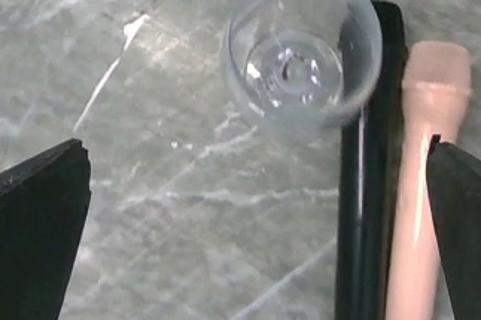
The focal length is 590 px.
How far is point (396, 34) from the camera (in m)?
0.393
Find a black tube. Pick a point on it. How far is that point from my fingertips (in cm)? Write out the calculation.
Where the fingertips would meet: at (256, 153), depth ≈ 14.9 cm
Black tube: at (371, 151), depth ≈ 39.2 cm
Forward = object depth − fingertip depth = 39.2 − 14.9 = 24.3 cm
Right of the fingertips ≈ 6.8 cm
Down from the fingertips ≈ 2.9 cm
Straight-line distance = √(forward² + right² + down²) = √(24.3² + 6.8² + 2.9²) = 25.4 cm
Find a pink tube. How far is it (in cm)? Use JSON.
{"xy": [437, 79], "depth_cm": 38.4}
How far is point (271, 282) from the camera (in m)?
0.417
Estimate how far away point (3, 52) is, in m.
0.432
